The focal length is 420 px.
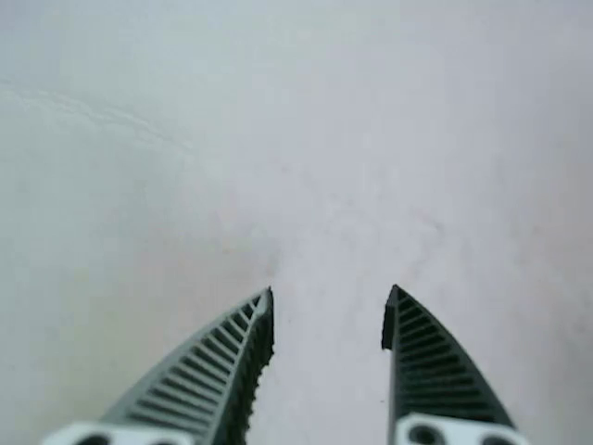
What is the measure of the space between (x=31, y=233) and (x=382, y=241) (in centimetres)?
17.6

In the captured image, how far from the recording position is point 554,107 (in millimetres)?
219

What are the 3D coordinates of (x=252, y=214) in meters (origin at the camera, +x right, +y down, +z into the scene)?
(-0.017, -0.001, 0.212)

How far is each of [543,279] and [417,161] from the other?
8.0 centimetres

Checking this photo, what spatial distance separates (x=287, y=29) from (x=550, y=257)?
0.181 metres

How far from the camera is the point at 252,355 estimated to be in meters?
0.100

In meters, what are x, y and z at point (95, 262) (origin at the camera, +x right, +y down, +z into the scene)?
(-0.094, 0.023, 0.209)

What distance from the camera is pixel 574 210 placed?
0.667 ft

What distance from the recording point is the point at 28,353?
0.199 m

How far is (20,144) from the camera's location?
23.0cm

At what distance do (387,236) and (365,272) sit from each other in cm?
2.1

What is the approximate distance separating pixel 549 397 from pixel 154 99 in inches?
9.46

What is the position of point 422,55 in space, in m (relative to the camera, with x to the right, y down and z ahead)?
(0.075, -0.089, 0.232)

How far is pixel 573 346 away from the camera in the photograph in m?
0.187

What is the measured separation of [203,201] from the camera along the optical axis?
0.706ft

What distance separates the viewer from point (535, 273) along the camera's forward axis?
19.6 cm

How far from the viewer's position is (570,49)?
0.228 metres

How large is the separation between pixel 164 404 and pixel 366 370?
126 millimetres

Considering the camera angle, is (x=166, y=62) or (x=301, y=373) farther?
(x=166, y=62)
